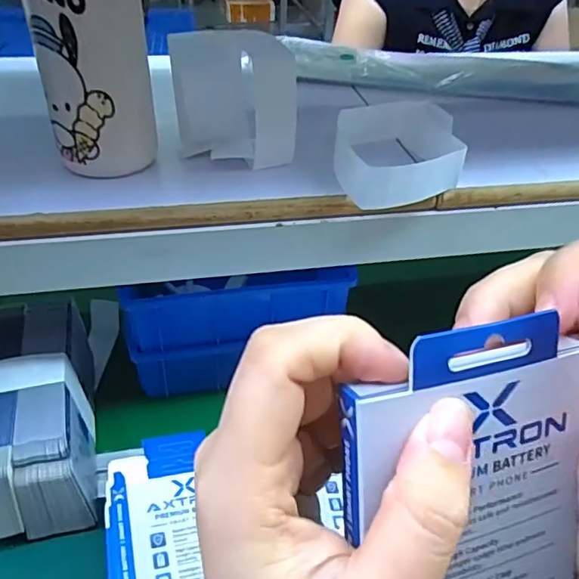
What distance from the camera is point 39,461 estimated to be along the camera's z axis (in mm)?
365

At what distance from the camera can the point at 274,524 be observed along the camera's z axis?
13.9cm

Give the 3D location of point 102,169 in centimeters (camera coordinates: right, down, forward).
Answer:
(-11.9, -7.6, 34.9)

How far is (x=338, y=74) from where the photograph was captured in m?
0.516

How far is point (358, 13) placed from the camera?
972mm

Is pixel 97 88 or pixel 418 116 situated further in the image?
pixel 418 116

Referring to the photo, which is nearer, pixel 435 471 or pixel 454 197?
pixel 435 471

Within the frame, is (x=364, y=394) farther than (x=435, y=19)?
No

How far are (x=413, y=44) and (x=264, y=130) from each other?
0.734 m

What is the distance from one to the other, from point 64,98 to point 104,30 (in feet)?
0.159

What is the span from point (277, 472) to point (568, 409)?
9.1cm

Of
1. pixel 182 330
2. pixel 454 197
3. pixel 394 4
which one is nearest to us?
pixel 454 197

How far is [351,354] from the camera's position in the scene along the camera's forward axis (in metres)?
0.141

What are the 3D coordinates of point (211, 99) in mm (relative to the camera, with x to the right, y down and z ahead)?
(-53, -129, 373)

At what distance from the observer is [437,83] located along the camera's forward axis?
19.96 inches

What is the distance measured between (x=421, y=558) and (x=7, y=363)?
1.257 ft

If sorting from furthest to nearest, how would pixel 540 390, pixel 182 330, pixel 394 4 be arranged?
1. pixel 394 4
2. pixel 182 330
3. pixel 540 390

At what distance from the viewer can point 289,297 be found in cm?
47.0

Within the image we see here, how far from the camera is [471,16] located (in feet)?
3.284

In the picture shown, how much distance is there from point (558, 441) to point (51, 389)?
1.141ft

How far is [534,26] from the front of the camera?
0.979 metres

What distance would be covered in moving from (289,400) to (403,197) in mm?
236

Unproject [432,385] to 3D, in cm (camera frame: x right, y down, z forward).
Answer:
(3.7, 2.5, 14.4)
